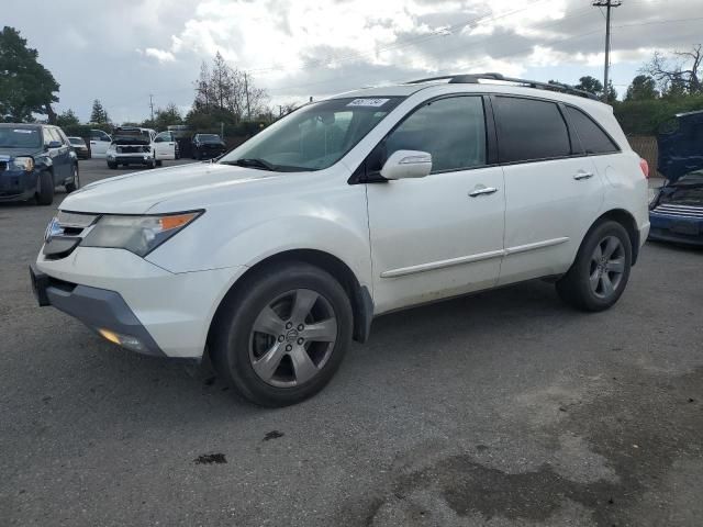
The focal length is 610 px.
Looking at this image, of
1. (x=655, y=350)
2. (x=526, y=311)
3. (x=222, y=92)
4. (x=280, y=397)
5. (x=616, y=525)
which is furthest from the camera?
(x=222, y=92)

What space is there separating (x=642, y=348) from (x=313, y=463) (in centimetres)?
271

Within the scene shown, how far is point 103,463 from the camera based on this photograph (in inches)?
111

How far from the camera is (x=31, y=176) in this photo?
1146 centimetres

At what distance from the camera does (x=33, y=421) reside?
321 centimetres

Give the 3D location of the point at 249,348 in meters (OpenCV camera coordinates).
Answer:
(-0.53, 0.45, 3.18)

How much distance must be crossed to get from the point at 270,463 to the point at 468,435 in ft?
3.30

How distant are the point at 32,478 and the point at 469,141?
322cm

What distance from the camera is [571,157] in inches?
186

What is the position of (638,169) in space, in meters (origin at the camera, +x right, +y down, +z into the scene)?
(2.47, -0.81, 5.21)

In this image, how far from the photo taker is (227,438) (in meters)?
3.06

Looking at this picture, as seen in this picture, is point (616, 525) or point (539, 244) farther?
point (539, 244)

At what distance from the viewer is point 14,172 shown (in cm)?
1115

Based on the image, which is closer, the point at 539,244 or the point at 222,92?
the point at 539,244

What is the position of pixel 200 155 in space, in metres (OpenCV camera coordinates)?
(-8.24, -5.90, 33.06)

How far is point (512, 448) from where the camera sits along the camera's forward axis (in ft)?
9.69

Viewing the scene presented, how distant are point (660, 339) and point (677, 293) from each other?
155 cm

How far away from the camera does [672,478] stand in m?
2.72

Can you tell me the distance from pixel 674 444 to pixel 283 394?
2.01m

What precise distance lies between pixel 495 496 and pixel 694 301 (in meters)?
3.91

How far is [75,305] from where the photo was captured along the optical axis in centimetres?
316

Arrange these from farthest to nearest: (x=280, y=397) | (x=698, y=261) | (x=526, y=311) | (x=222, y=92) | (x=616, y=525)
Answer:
1. (x=222, y=92)
2. (x=698, y=261)
3. (x=526, y=311)
4. (x=280, y=397)
5. (x=616, y=525)

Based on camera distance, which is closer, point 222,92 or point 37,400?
point 37,400
